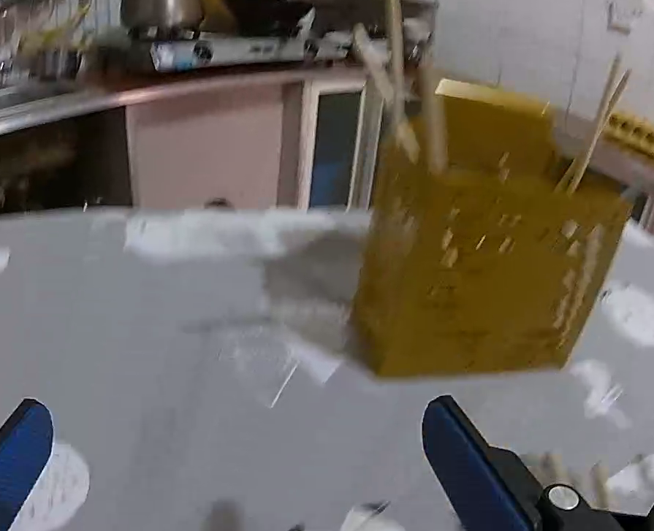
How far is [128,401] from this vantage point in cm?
21.6

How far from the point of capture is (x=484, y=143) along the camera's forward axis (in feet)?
0.909

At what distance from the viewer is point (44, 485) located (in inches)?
6.34

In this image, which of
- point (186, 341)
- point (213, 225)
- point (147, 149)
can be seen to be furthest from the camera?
point (147, 149)

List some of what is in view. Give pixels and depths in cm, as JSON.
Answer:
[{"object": "kitchen counter", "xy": [60, 104], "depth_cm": 75.3}, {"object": "yellow perforated utensil holder", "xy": [491, 265], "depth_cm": 23.4}, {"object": "grey patterned table", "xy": [104, 338], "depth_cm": 25.0}]

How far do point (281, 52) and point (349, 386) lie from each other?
1.211 metres

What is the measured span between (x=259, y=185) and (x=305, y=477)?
1.263 meters

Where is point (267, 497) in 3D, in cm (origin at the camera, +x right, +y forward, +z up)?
(-2.4, 18.7, -10.6)

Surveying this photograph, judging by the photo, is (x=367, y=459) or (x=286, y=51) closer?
(x=367, y=459)

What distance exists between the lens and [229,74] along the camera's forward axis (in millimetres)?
1075

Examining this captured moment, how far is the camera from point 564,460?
22.4 centimetres

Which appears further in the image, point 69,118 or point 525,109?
point 69,118

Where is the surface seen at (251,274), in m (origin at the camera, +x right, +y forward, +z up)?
(-0.055, 0.328, -0.007)

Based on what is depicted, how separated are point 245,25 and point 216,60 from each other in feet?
1.216

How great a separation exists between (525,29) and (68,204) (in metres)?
1.831

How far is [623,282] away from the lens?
0.416 m

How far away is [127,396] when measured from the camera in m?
0.219

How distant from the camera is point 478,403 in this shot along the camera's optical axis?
25.7cm
